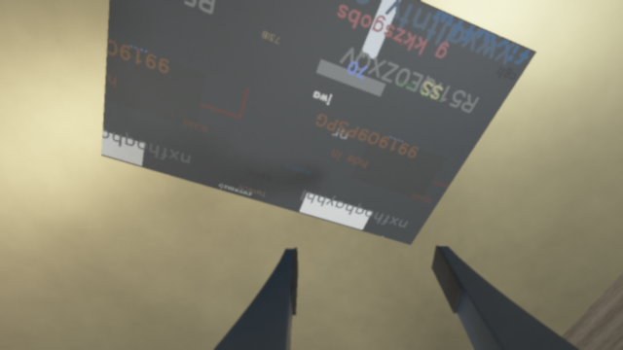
I want to know how far point 252,86 is from the camera.
1. 427 millimetres
2. 195 millimetres
3. 936 millimetres
4. 2050 millimetres
2
How far apart are the box at 306,101 and point 233,25 in real space, point to point?
1. 237 millimetres
2. 60 millimetres
3. 30 millimetres
4. 119 millimetres
2
Estimate how far from the lens point 98,237 is.
1. 282 millimetres
2. 171 millimetres
1
Work out how far point 611,219 is from point 252,86.
1. 330 millimetres
2. 173 millimetres
3. 90 millimetres
1
